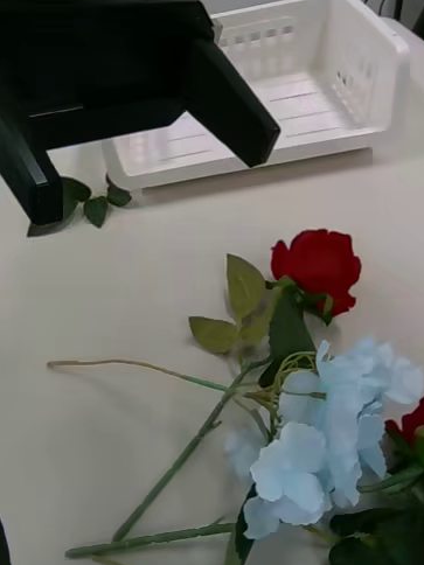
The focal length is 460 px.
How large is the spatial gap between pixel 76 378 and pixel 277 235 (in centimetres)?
26.1

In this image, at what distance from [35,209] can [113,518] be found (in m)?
0.266

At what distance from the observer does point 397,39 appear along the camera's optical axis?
0.539 meters

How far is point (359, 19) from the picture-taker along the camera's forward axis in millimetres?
610

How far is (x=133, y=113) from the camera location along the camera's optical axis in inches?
8.51

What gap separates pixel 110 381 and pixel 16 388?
0.090 meters

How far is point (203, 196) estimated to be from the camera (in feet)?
1.894

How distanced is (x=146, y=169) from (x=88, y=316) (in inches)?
7.97

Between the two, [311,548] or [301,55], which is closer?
[311,548]

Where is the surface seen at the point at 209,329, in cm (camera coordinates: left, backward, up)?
(0.2, -43.0, -4.5)

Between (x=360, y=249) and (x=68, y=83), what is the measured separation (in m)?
0.366

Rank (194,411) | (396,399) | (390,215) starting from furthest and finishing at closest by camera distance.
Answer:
(390,215) → (194,411) → (396,399)

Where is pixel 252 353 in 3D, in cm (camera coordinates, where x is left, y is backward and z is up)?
(-3.6, -41.2, -6.4)

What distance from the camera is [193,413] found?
0.379 m

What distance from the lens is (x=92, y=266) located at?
515 mm

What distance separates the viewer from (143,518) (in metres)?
0.326

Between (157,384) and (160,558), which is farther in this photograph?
(157,384)

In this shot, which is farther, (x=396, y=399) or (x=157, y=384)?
(x=157, y=384)

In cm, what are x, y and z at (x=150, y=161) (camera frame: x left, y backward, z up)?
(8.5, -63.0, 16.4)

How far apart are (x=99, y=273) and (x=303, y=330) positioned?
0.256m

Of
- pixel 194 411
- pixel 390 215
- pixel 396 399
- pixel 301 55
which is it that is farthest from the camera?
pixel 301 55

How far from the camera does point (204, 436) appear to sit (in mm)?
364

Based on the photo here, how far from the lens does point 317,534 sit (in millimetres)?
304
